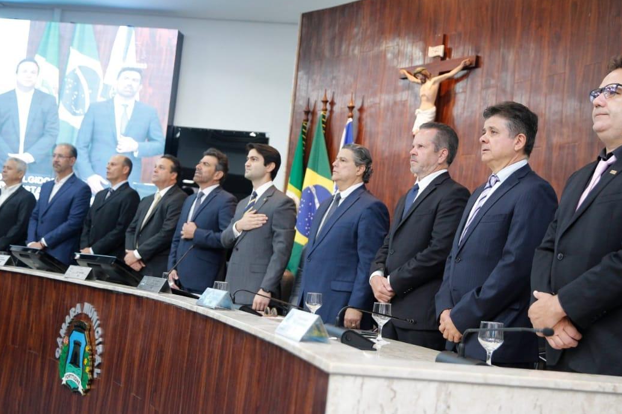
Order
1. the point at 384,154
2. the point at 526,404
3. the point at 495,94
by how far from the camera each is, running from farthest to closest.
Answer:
the point at 384,154 > the point at 495,94 > the point at 526,404

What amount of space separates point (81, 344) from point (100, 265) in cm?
36

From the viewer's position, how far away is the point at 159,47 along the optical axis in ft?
26.1

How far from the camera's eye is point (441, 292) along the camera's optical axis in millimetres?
2781

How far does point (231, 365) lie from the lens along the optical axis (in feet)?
6.68

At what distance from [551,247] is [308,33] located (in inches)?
189

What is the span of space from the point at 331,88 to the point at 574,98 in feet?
8.20

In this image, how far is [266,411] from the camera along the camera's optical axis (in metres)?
1.71

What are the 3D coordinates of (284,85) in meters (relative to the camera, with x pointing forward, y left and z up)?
(8.02, 0.29, 1.30)

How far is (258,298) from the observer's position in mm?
3906

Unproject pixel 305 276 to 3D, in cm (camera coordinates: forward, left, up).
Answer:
(383, 3, -35)

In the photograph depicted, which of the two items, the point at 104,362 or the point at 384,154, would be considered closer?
the point at 104,362

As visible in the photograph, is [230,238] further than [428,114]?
No

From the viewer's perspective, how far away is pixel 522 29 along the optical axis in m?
4.72

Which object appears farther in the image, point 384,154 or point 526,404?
point 384,154

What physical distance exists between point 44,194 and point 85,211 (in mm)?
412

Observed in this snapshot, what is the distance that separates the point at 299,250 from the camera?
595 cm

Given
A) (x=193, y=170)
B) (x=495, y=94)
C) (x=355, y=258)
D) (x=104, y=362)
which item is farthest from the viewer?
(x=193, y=170)

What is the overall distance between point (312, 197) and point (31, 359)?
120 inches

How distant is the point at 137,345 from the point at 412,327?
3.65 feet

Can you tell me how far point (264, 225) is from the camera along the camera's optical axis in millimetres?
4232

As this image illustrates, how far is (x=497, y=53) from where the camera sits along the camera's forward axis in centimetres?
488

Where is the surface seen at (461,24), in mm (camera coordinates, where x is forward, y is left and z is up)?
(5221, -1051, 1280)
